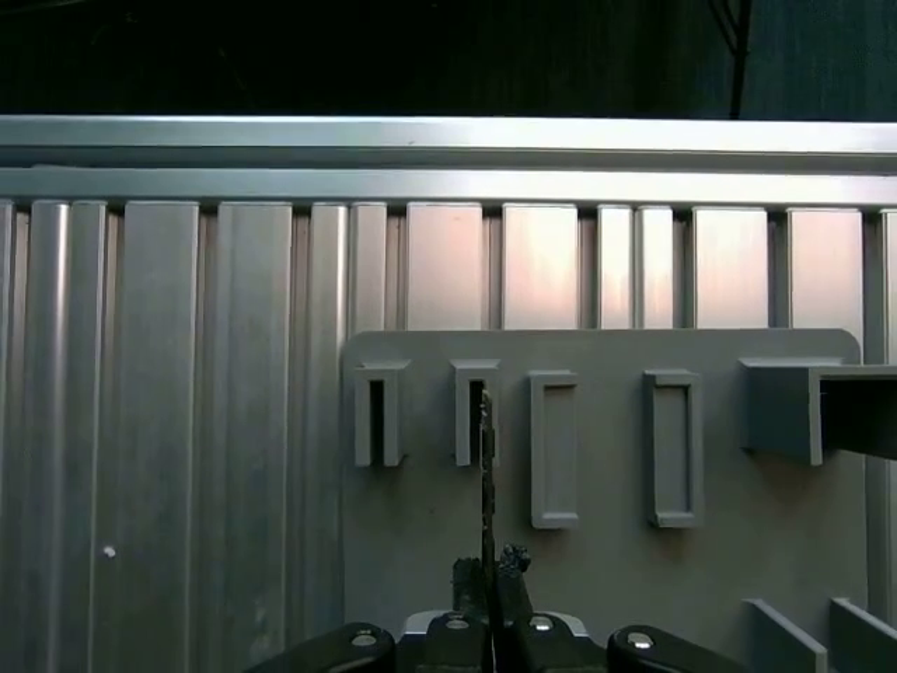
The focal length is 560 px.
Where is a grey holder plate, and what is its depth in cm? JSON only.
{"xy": [659, 525], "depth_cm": 20.8}
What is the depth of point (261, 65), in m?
1.05
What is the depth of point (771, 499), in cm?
22.0
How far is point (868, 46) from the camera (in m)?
1.06
